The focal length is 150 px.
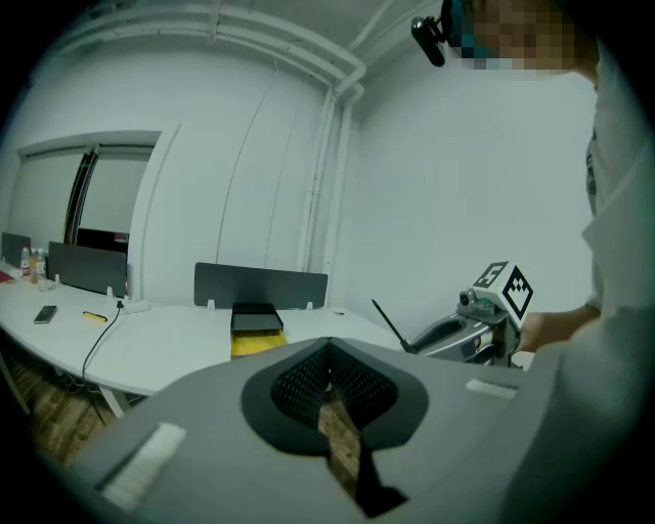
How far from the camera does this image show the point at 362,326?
2.784 feet

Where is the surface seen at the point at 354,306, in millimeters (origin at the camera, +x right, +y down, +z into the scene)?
(193, 333, 1095)

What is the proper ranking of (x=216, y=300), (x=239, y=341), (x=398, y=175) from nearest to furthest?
(x=239, y=341)
(x=216, y=300)
(x=398, y=175)

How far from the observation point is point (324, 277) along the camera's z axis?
1048 millimetres

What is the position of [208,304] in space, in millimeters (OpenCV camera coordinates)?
(-636, 231, 684)

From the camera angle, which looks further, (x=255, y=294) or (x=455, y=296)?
(x=255, y=294)

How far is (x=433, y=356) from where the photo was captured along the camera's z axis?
5.73 inches

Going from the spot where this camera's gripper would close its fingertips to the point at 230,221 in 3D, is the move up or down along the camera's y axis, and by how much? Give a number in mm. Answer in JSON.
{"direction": "up", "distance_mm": 295}

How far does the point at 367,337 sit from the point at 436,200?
818mm

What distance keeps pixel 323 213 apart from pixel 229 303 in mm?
885

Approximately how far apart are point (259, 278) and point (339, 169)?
1.016 metres

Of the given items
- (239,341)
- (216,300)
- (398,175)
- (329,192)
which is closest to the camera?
(239,341)

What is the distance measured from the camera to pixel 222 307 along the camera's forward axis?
0.733 meters

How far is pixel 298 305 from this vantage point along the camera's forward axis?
966 mm

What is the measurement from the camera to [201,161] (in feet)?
2.284

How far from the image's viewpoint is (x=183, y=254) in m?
0.701

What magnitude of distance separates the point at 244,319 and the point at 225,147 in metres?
1.052

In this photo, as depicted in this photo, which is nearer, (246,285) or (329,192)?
(246,285)

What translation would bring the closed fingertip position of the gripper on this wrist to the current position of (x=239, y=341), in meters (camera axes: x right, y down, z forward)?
(-0.340, 0.250, 0.389)

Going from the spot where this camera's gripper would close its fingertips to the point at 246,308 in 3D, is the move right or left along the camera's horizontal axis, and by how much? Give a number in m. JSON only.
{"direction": "left", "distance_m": 0.390}

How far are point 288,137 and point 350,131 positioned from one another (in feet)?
2.191

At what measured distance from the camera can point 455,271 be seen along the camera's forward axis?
60.3 cm

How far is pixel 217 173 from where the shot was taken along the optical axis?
762 millimetres

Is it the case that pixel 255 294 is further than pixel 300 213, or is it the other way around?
pixel 300 213

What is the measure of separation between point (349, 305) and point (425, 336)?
3.200ft

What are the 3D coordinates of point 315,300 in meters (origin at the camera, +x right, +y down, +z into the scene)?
(-0.084, 0.267, 1.027)

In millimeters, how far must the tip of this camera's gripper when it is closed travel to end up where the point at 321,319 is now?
815
